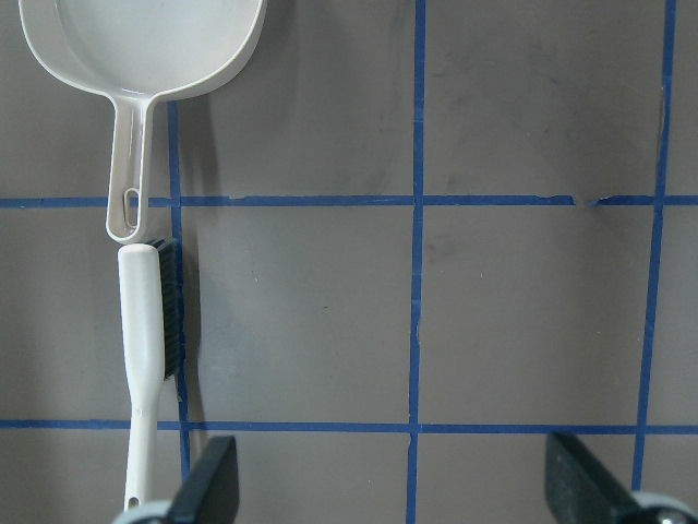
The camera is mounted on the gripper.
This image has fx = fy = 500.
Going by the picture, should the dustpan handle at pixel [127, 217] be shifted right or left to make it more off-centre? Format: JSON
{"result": "left"}

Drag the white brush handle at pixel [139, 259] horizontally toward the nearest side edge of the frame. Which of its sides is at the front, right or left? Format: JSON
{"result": "left"}

